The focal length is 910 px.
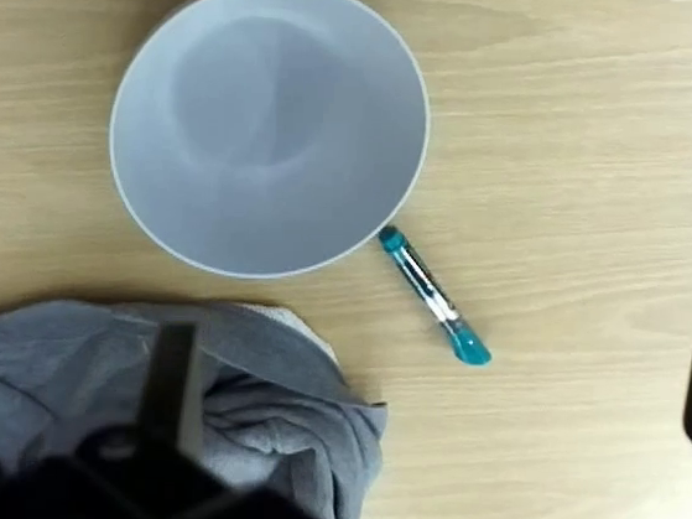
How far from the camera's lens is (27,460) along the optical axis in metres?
0.589

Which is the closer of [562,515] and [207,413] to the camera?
[207,413]

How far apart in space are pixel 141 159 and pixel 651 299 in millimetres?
393

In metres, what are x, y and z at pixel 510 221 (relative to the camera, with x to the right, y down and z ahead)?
(0.109, -0.026, 0.620)

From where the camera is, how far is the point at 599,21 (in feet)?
1.822

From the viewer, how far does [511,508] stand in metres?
0.774

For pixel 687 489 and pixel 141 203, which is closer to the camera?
pixel 141 203

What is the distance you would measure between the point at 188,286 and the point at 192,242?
8.5 cm

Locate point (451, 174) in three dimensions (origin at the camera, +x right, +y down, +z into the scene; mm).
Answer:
(66, -55, 589)

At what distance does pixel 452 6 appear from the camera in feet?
1.735

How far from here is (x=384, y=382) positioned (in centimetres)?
67.2

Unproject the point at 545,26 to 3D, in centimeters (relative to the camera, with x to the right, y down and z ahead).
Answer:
(11.7, -13.8, 54.9)

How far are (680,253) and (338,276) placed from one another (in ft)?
0.810

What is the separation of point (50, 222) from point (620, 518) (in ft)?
1.821

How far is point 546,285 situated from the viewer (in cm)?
65.6

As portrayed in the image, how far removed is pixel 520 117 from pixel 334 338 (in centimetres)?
19.6

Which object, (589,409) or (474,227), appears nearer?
(474,227)

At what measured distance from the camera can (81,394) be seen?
60.1 cm

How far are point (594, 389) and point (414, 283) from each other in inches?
7.75

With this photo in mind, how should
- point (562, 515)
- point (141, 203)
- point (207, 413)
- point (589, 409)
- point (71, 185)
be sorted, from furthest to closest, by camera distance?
1. point (562, 515)
2. point (589, 409)
3. point (207, 413)
4. point (71, 185)
5. point (141, 203)

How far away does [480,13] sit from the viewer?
53.5cm

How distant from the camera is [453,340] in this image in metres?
0.651

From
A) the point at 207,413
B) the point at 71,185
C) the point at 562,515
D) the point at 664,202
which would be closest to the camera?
the point at 71,185
